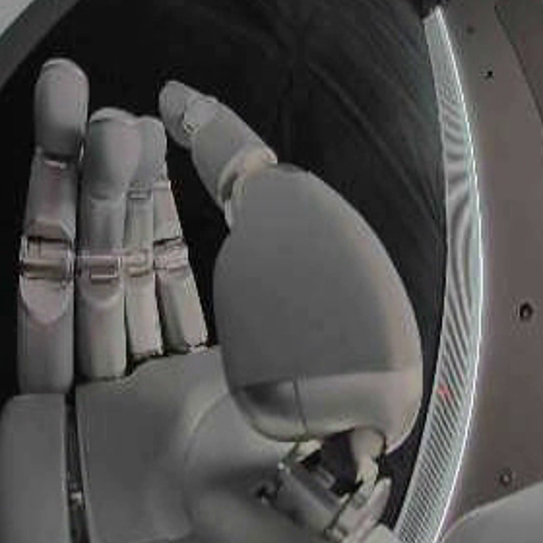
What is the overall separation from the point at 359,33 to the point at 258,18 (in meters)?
0.735

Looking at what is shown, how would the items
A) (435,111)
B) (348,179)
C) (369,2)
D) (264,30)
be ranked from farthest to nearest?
(435,111), (369,2), (348,179), (264,30)

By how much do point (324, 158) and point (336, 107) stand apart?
0.724ft

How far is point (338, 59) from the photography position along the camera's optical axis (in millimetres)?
1002

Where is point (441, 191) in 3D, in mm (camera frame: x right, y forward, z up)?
(1174, 1585, 367)

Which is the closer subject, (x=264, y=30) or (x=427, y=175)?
(x=264, y=30)

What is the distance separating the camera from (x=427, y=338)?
1.334 meters

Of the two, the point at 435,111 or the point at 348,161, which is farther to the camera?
the point at 435,111

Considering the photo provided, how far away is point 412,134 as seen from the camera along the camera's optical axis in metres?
1.375

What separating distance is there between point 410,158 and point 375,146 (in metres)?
0.375

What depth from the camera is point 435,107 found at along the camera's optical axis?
1.741 meters

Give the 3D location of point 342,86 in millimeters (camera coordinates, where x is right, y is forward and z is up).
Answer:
(336, 998, 616)

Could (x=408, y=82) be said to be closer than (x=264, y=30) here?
No

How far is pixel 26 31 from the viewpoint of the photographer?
11.3cm

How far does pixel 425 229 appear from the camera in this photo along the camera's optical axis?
4.502 ft

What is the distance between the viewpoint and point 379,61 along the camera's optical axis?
1.232 m

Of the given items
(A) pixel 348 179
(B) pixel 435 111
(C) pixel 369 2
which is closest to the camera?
(A) pixel 348 179

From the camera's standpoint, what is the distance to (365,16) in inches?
47.92

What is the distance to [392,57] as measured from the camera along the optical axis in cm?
135.7

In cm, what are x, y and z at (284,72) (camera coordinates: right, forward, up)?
(6.7, 79.5, 54.3)

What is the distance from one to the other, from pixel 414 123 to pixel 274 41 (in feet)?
3.566

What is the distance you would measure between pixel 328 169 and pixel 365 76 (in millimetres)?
585

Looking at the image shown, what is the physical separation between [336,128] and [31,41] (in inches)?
39.15
